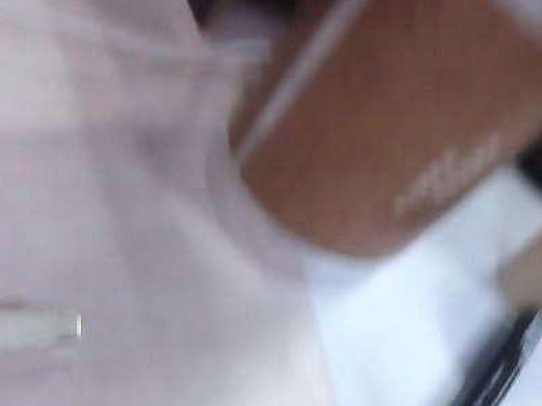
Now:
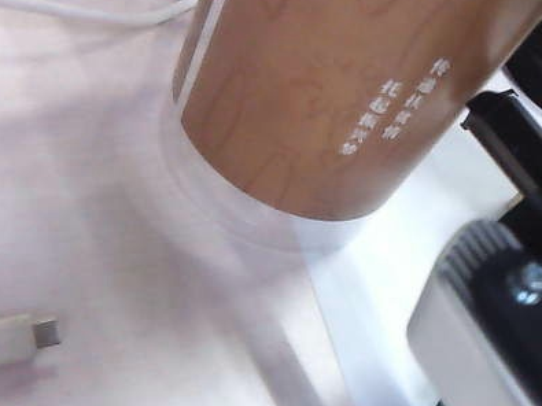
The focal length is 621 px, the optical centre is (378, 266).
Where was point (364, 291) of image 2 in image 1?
[362, 329]
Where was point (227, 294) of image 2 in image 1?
[236, 314]
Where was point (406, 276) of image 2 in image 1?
[402, 321]
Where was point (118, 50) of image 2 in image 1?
[161, 82]
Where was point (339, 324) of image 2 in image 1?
[337, 356]
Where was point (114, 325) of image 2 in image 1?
[130, 328]
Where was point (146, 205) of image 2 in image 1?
[171, 222]
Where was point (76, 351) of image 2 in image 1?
[93, 347]
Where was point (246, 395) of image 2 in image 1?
out of view
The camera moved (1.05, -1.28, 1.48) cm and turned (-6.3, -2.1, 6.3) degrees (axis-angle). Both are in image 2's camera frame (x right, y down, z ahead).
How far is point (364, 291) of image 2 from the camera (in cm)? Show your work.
Same point in image 1: (362, 329)
Lens distortion: small
Corrected for the turn = (362, 329) rotated by (6.3, 2.1, -6.3) degrees = (388, 261)
Shift in y = 261 - 291 = -30 px
Pixels from centre = 261 - 266 = -5 px
Depth = (focal length × move down - pixels from centre × move ahead) / shift = (621 × (-1.28) - (-5) × 1.48) / (-30) = (-794.88 - (-7.4)) / (-30) = -787.48 / (-30) = 26.2 cm
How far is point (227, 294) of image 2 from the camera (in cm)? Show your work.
Same point in image 1: (236, 314)
Lens distortion: small
Corrected for the turn = (236, 314) rotated by (6.3, 2.1, -6.3) degrees = (263, 260)
Shift in x = 263 - 227 = 36 px
Pixels from centre = 263 - 378 = -115 px
Depth = (focal length × move right - pixels from centre × move ahead) / shift = (621 × 1.05 - (-115) × 1.48) / 36 = (652.05 - (-170.2)) / 36 = 822.25 / 36 = 22.8 cm
